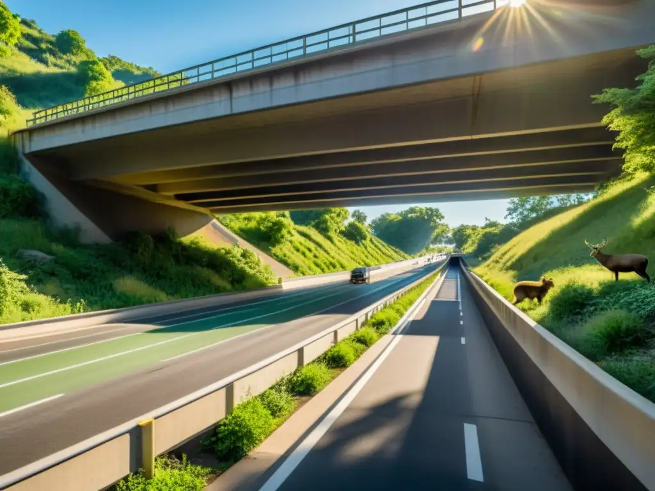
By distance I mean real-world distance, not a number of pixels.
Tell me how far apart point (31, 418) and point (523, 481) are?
755cm

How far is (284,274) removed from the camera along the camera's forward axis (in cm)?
4884

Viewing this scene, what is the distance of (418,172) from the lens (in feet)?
71.9

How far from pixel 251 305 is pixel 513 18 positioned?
2074 cm

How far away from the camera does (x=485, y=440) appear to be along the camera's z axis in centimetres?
588

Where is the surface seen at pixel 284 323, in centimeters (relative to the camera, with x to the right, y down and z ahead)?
(-195, 351, 1816)

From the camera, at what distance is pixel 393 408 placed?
278 inches

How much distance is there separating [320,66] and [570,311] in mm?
12597

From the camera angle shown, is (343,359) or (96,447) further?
(343,359)

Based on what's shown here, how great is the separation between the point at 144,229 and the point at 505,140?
81.5ft

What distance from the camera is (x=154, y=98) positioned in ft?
65.6

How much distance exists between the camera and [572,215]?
30.8 m

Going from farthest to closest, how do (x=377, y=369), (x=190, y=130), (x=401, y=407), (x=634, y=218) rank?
(x=190, y=130) → (x=634, y=218) → (x=377, y=369) → (x=401, y=407)

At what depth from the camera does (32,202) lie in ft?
82.6

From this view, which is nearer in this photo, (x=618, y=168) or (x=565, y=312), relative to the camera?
(x=565, y=312)

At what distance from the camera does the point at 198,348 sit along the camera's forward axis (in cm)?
1262

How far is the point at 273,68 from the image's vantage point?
682 inches

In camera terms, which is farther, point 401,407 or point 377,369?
point 377,369

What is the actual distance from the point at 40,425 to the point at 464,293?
103ft

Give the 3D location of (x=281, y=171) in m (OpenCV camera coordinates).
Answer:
(-2.57, -4.15, 22.61)

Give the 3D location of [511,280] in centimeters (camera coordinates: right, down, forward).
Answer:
(1221, 231, 2669)

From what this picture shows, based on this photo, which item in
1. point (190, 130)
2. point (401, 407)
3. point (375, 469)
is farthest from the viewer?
point (190, 130)

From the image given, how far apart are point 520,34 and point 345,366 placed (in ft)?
38.3
